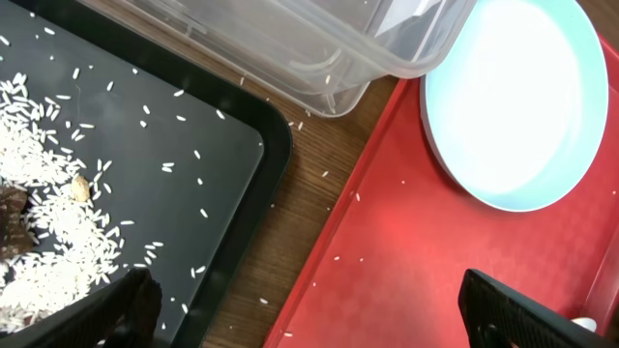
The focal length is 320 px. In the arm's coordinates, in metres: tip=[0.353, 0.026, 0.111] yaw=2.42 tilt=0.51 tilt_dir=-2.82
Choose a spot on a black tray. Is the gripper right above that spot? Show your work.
Black tray: at (244, 165)
Spot straight below the gripper: (258, 220)
Gap right in the image ≈ -0.010 m
Gap up in the image ≈ 0.038 m
Image right, in the arm's axes = (cos(yaw), sin(yaw)) = (cos(2.42), sin(2.42)) = (-0.751, 0.661)
Image up, in the arm's axes = (-sin(yaw), cos(yaw)) = (-0.661, -0.751)
Move = gap right × image right + gap up × image up = -0.010 × (-0.751, 0.661) + 0.038 × (-0.661, -0.751) = (-0.018, -0.035) m
New position = tip + move = (0.353, 0.026) + (-0.018, -0.035) = (0.335, -0.009) m
Length of the move = √((-0.018)² + (-0.035)²) = 0.039 m
Lined up (within 0.02 m)? 0.039 ≥ 0.02, so no
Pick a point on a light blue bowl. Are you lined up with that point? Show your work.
Light blue bowl: at (516, 87)
Spot straight below the gripper: (258, 220)
Gap right in the image ≈ 0.217 m
Gap up in the image ≈ 0.109 m
Image right, in the arm's axes = (cos(yaw), sin(yaw)) = (cos(2.42), sin(2.42)) = (-0.751, 0.661)
Image up, in the arm's axes = (-sin(yaw), cos(yaw)) = (-0.661, -0.751)
Move = gap right × image right + gap up × image up = 0.217 × (-0.751, 0.661) + 0.109 × (-0.661, -0.751) = (-0.235, 0.062) m
New position = tip + move = (0.353, 0.026) + (-0.235, 0.062) = (0.118, 0.088) m
Length of the move = √((-0.235)² + 0.062²) = 0.243 m
Lined up (within 0.02 m)? 0.243 ≥ 0.02, so no
